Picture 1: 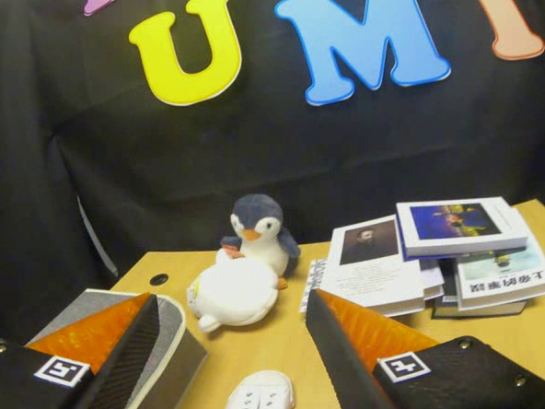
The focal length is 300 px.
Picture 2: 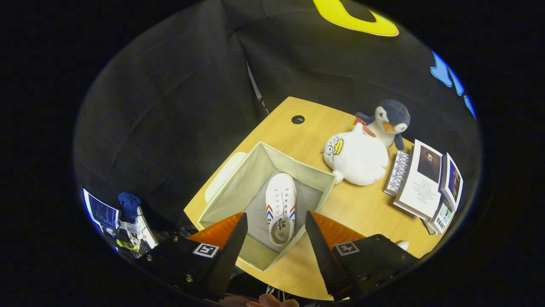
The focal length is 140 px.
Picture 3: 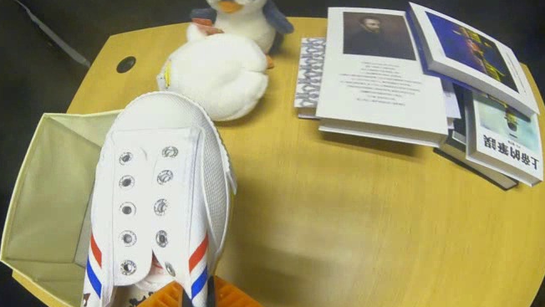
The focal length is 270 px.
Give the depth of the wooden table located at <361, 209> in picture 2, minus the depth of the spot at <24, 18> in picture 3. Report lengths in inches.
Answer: -9.2
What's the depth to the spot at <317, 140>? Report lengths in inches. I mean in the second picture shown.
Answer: 19.8
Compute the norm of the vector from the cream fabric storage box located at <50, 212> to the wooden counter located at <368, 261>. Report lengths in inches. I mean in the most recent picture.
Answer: 18.9
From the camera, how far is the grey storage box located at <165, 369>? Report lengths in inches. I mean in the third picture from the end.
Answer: 13.8
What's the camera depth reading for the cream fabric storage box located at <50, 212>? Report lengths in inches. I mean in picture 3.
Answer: 12.4
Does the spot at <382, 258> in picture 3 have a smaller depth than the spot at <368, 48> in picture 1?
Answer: Yes
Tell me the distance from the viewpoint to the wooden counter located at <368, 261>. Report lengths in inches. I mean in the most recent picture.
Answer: 12.9
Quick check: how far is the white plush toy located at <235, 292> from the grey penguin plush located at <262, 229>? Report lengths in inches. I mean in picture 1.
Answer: 5.6
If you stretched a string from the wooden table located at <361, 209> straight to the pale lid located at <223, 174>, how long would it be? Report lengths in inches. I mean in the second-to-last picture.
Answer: 20.1
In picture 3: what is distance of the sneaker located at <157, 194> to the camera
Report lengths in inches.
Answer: 4.8
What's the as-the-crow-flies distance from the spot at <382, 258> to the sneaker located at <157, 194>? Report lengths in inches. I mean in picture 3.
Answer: 12.7
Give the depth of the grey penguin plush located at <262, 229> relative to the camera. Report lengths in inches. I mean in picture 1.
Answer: 22.3
